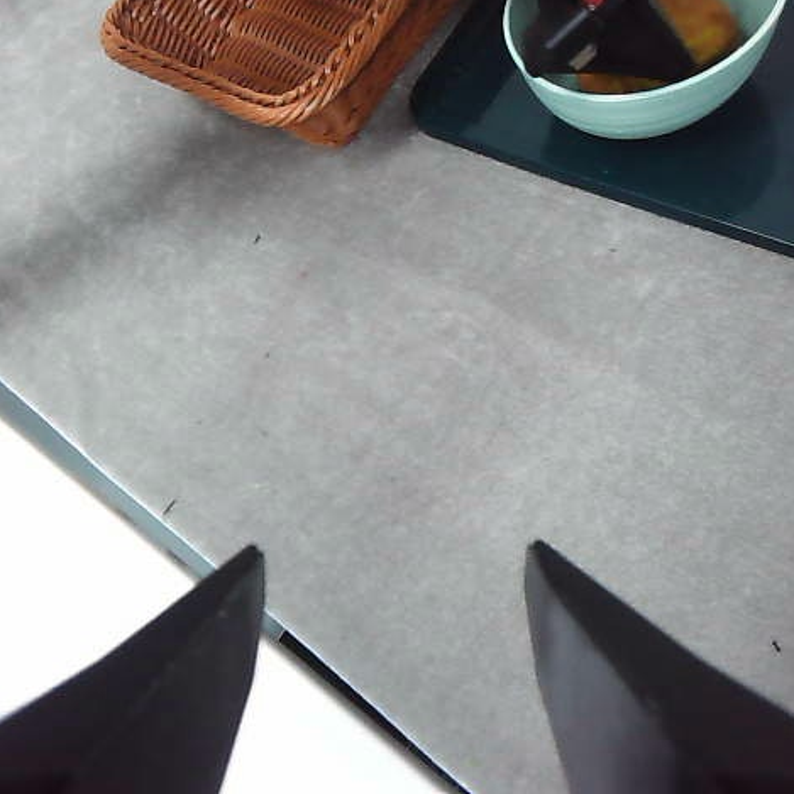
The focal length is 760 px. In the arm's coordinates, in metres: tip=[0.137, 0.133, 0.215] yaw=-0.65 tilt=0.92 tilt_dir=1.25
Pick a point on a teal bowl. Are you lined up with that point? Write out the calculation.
Teal bowl: at (642, 115)
Spot straight below the gripper: (590, 694)
Offset right in the image ~ 0.054 m
Offset up in the image ~ 0.225 m
Image right, in the arm's axes = (cos(yaw), sin(yaw)) = (cos(-0.65), sin(-0.65)) = (0.796, -0.605)
Image up, in the arm's axes = (-sin(yaw), cos(yaw)) = (0.605, 0.796)
Move = offset right * image right + offset up * image up = 0.054 * (0.796, -0.605) + 0.225 * (0.605, 0.796) = (0.179, 0.146) m
Target = tip + move = (0.137, 0.133) + (0.179, 0.146) = (0.316, 0.279) m
Distance to move = sqrt(0.179**2 + 0.146**2) = 0.231 m
Lined up (within 0.02 m)? 0.231 >= 0.02, so no
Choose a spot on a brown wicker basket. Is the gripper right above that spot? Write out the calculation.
Brown wicker basket: at (300, 58)
Spot straight below the gripper: (590, 694)
Offset right in the image ~ -0.133 m
Offset up in the image ~ 0.369 m
Image right, in the arm's axes = (cos(yaw), sin(yaw)) = (cos(-0.65), sin(-0.65)) = (0.796, -0.605)
Image up, in the arm's axes = (-sin(yaw), cos(yaw)) = (0.605, 0.796)
Move = offset right * image right + offset up * image up = -0.133 * (0.796, -0.605) + 0.369 * (0.605, 0.796) = (0.117, 0.374) m
Target = tip + move = (0.137, 0.133) + (0.117, 0.374) = (0.254, 0.507) m
Distance to move = sqrt(0.117**2 + 0.374**2) = 0.392 m
Lined up (within 0.02 m)? 0.392 >= 0.02, so no
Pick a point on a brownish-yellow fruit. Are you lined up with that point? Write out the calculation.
Brownish-yellow fruit: at (700, 16)
Spot straight below the gripper: (590, 694)
Offset right in the image ~ 0.085 m
Offset up in the image ~ 0.270 m
Image right, in the arm's axes = (cos(yaw), sin(yaw)) = (cos(-0.65), sin(-0.65)) = (0.796, -0.605)
Image up, in the arm's axes = (-sin(yaw), cos(yaw)) = (0.605, 0.796)
Move = offset right * image right + offset up * image up = 0.085 * (0.796, -0.605) + 0.270 * (0.605, 0.796) = (0.231, 0.163) m
Target = tip + move = (0.137, 0.133) + (0.231, 0.163) = (0.368, 0.296) m
Distance to move = sqrt(0.231**2 + 0.163**2) = 0.283 m
Lined up (within 0.02 m)? 0.283 >= 0.02, so no
